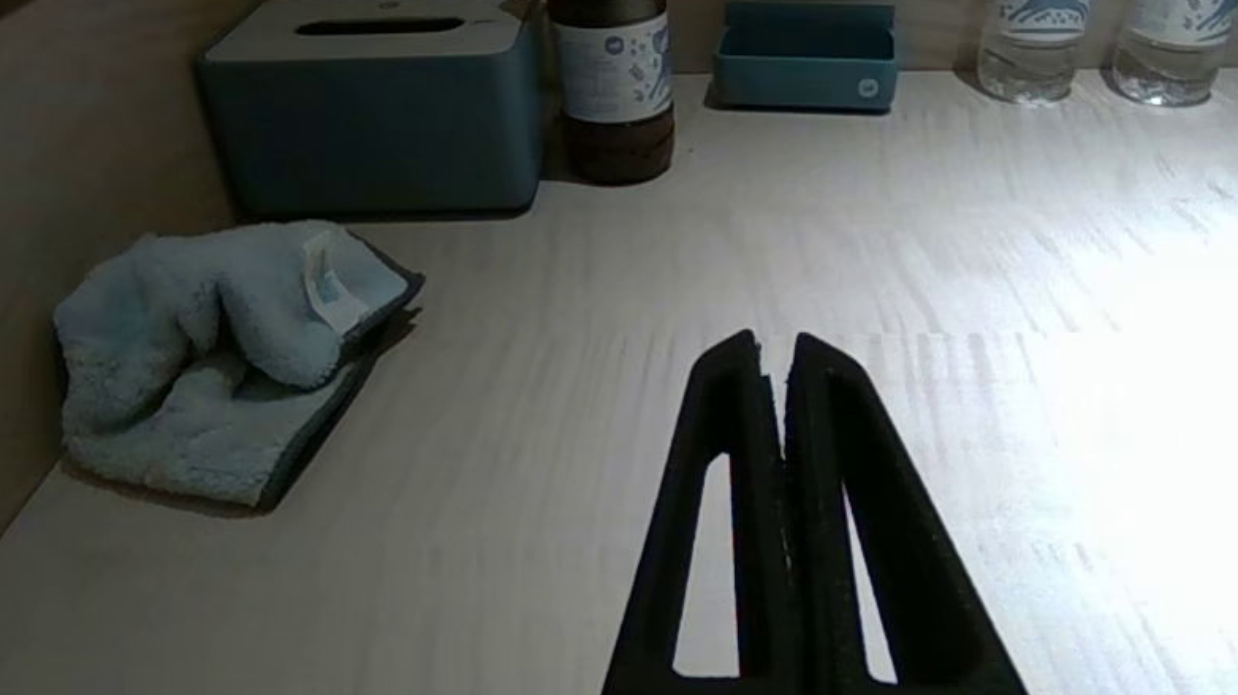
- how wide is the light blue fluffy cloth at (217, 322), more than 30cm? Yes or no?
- No
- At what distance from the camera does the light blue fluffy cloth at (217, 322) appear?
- About 40.9cm
